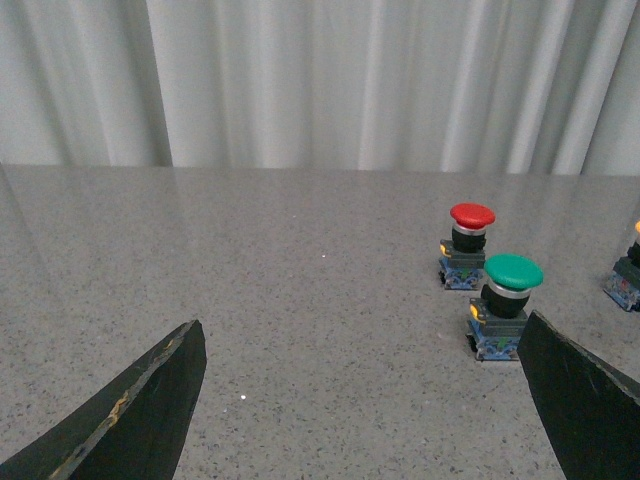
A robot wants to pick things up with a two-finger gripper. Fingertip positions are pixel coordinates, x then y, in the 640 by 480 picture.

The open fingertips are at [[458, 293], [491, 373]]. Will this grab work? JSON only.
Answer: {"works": false, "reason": "slips"}

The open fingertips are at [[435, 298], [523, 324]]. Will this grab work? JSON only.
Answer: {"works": false, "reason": "slips"}

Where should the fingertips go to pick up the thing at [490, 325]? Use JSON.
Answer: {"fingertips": [[461, 290], [549, 316]]}

